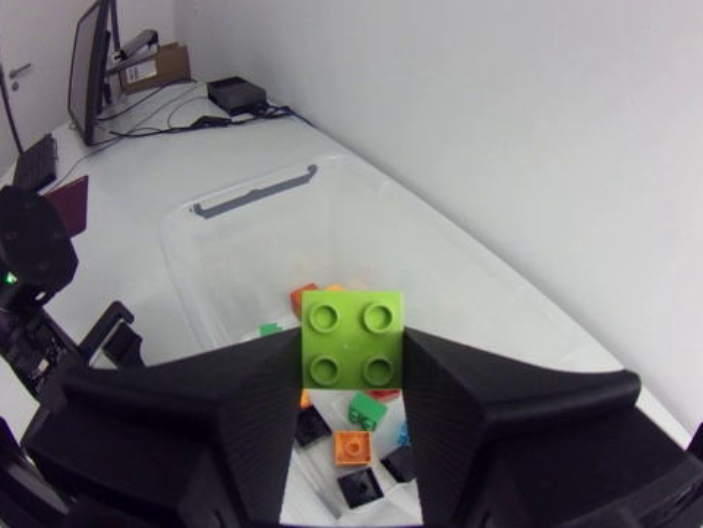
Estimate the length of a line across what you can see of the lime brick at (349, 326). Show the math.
Actual size ≈ 3.1 cm
Edges: (348, 389), (351, 290)
Size in pixels = √((351 - 348)² + (389 - 290)²) = 99 px
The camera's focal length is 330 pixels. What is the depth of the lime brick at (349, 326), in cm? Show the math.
Depth = focal length × actual size / size in pixels = 330 × 3.1 / 99 = 10.3 cm
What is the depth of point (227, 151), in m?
0.68
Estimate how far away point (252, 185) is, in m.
0.28
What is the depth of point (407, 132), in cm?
56.6
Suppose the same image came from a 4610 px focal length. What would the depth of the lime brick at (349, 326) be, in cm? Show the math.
Depth = focal length × actual size / size in pixels = 4610 × 3.1 / 99 = 144.4 cm
